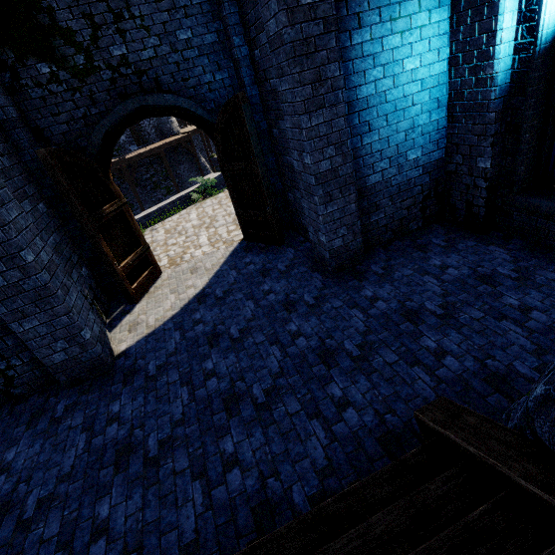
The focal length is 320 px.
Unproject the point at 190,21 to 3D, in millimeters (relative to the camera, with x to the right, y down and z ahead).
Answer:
(-1785, -5304, 6554)

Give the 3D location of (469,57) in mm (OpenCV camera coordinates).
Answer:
(3174, -3627, 5149)

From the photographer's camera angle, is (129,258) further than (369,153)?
Yes

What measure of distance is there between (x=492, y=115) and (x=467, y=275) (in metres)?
2.69

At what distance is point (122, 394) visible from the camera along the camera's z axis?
203 inches

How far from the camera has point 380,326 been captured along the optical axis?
4.96 m

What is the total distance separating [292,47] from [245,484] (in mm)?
5633

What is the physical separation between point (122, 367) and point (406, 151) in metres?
6.65

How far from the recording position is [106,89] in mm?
6578

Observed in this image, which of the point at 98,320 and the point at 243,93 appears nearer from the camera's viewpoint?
the point at 98,320

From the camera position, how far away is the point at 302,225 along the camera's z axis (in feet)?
26.0

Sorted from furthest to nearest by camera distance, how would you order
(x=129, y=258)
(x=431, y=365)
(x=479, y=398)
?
(x=129, y=258)
(x=431, y=365)
(x=479, y=398)

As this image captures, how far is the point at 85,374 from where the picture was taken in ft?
18.2

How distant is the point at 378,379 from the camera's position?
4183 mm

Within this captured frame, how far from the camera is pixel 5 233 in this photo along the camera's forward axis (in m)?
4.29

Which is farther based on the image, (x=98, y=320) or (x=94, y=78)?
(x=94, y=78)

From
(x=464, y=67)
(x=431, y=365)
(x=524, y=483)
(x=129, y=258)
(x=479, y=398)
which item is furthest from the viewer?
(x=129, y=258)

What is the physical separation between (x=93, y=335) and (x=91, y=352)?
0.28 m

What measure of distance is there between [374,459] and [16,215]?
5.68 meters

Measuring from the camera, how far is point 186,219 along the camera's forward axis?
12110mm

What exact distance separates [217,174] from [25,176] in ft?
39.2

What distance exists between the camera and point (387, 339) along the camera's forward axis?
15.4 feet

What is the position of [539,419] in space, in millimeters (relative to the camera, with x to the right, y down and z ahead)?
(1825, 990, 2203)
